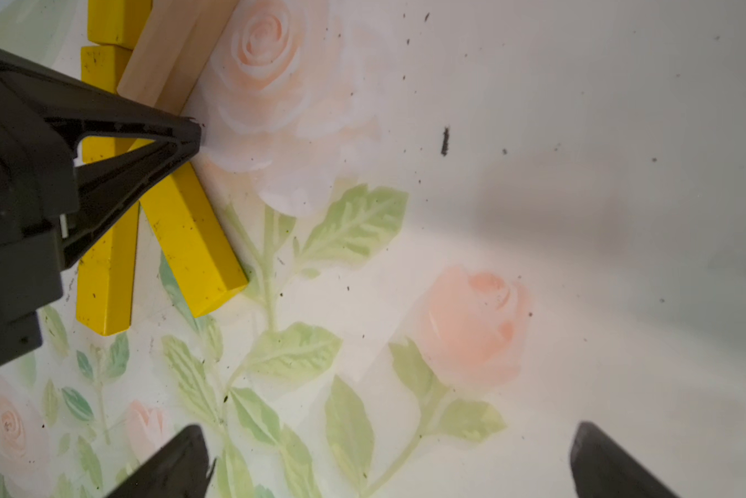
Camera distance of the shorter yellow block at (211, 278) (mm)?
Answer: 185 millimetres
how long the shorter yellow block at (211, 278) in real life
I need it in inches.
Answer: 2.7 inches
